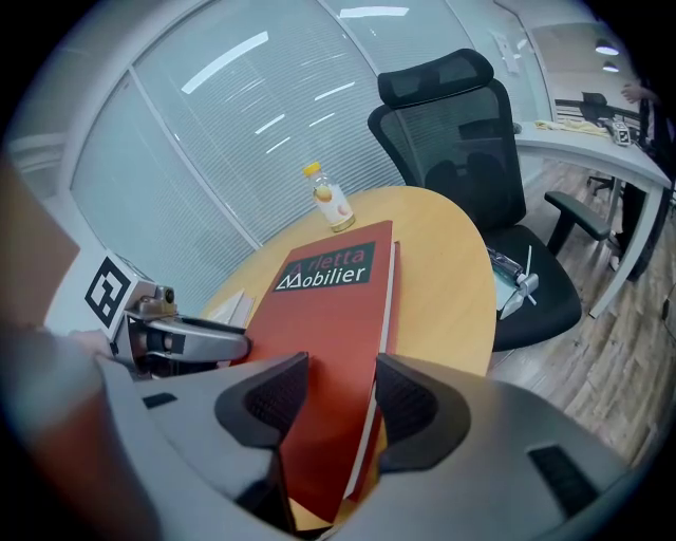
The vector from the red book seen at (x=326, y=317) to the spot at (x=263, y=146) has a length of 37 inches.
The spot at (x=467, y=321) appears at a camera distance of 5 inches.
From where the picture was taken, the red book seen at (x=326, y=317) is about 5 inches away.
